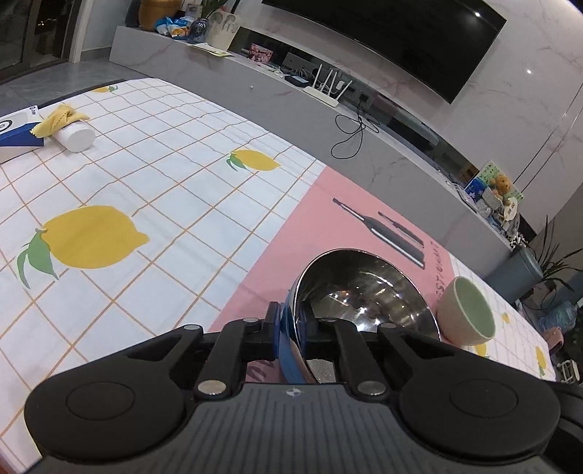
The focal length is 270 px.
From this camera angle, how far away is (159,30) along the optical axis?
1.201m

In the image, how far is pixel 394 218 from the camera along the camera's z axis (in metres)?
0.443

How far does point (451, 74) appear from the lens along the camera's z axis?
1022 mm

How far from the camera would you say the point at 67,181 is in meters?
0.200

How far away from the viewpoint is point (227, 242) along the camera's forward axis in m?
0.249

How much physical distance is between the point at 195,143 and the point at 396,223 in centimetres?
33.5

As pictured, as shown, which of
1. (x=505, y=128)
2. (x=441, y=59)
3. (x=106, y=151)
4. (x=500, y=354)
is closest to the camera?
(x=106, y=151)

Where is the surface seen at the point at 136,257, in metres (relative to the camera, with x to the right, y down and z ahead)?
(-0.126, 0.011, 0.194)

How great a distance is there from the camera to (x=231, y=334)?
0.091 m

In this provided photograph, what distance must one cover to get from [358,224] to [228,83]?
4.356 feet

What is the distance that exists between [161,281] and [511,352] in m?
0.567

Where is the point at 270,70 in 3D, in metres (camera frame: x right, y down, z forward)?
(-0.126, -0.965, 1.296)

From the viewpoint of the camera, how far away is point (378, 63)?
1.203 metres

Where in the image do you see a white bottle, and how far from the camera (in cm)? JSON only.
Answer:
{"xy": [74, 134], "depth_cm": 21.0}

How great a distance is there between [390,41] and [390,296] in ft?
4.672

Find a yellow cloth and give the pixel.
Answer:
(60,117)

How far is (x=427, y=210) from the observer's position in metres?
1.357

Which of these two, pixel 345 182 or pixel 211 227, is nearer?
pixel 211 227

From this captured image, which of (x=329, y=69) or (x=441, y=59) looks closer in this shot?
(x=441, y=59)
